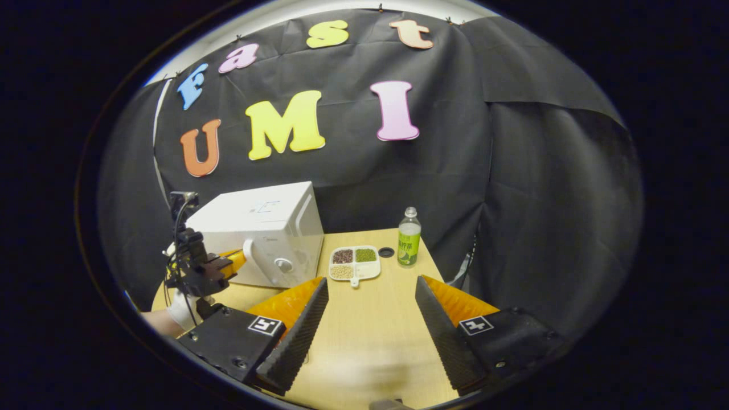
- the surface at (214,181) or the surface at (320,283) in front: the surface at (320,283)
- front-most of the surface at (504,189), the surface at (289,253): the surface at (289,253)
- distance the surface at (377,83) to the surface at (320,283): 80 centimeters
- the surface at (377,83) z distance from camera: 59 centimeters
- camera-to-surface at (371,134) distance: 69 centimeters
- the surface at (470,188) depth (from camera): 79 centimeters
